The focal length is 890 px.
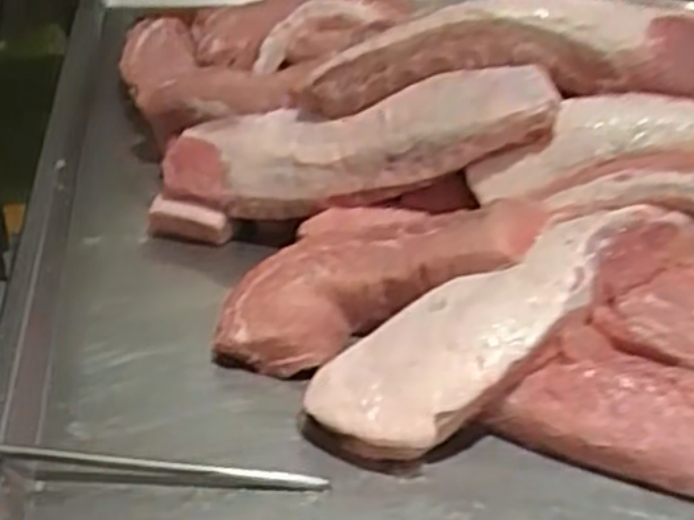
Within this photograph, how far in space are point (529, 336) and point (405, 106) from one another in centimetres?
32.4

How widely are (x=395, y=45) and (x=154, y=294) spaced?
38.1cm

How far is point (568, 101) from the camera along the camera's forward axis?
984mm

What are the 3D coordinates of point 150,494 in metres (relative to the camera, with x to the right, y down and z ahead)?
(-0.160, 0.191, 0.724)

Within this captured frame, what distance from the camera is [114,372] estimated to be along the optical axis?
860 millimetres

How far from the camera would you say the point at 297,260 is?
36.34 inches

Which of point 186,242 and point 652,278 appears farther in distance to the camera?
point 186,242

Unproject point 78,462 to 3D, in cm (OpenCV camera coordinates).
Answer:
(-22.1, 16.7, 72.9)

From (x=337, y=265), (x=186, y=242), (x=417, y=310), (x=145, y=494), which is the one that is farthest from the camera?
(x=186, y=242)

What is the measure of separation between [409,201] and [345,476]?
0.369 metres

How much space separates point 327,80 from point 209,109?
0.196 meters

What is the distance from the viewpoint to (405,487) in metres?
0.749

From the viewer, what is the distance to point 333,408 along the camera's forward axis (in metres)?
0.759

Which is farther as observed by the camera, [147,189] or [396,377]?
[147,189]

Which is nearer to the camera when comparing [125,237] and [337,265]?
[337,265]

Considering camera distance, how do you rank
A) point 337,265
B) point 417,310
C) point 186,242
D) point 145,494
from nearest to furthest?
point 145,494 → point 417,310 → point 337,265 → point 186,242

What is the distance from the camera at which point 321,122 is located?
103.8cm

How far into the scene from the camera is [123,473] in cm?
73.4

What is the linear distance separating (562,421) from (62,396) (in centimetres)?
45.2

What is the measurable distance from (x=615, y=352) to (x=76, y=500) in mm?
477

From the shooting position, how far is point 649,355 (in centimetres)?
79.1

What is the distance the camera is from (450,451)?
2.603 feet

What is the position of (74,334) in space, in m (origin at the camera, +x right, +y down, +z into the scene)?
(-0.279, 0.076, 0.907)
